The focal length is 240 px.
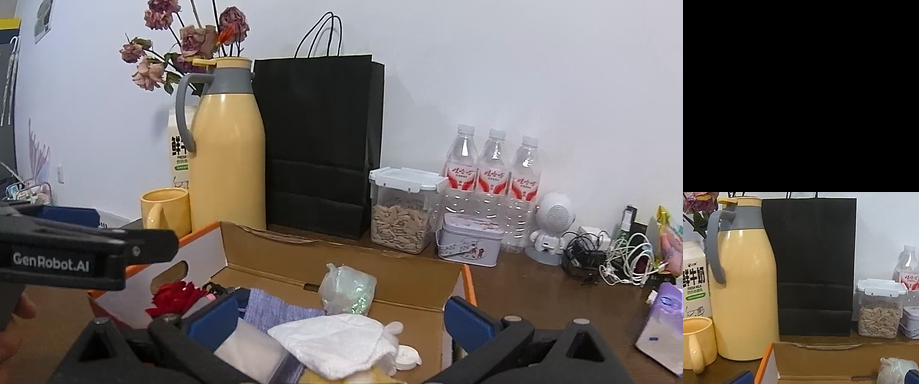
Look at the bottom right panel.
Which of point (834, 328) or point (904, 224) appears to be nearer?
point (834, 328)

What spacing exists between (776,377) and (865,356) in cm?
14.9

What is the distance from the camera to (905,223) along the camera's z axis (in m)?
0.598

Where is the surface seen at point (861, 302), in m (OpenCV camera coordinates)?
(0.139, 0.033, 0.530)

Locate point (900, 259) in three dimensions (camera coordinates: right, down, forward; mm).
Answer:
(274, -84, 614)

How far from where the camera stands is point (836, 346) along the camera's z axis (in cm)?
36.3

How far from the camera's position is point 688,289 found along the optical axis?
0.502 metres

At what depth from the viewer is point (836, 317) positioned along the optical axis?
0.549 m

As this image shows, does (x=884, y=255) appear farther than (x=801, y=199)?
Yes

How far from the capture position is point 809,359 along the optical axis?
0.368 metres

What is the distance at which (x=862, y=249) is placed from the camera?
2.058 feet

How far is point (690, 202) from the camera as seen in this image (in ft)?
1.438

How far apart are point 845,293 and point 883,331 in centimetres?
12.8

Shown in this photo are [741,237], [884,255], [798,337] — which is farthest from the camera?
[884,255]

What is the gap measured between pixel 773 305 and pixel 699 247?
9.50 inches

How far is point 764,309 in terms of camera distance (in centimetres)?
44.5

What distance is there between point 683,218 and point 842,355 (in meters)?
0.468

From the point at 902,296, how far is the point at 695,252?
0.487m

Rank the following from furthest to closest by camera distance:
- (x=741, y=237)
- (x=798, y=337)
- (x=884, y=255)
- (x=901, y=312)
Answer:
1. (x=884, y=255)
2. (x=798, y=337)
3. (x=901, y=312)
4. (x=741, y=237)

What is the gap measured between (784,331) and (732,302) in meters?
0.194

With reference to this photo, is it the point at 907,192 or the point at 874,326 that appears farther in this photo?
the point at 907,192

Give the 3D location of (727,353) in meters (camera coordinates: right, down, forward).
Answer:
(-0.146, 0.124, 0.437)

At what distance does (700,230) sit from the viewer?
1.750 ft
